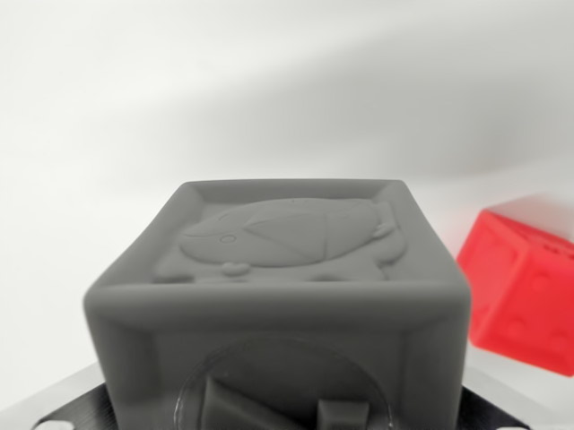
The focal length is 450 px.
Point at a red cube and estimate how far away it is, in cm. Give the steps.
Pixel: (517, 264)
Edge pixels: (515, 221), (515, 358)
Size in the image = 358 - 221 = 137 px
Physical size ≈ 6.8 cm
Distance from the camera = focal length * physical size / size in the image = 450 * 6.8 / 137 = 22.3 cm
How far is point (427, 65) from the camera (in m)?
0.226
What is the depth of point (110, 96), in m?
0.232
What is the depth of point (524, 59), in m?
0.224
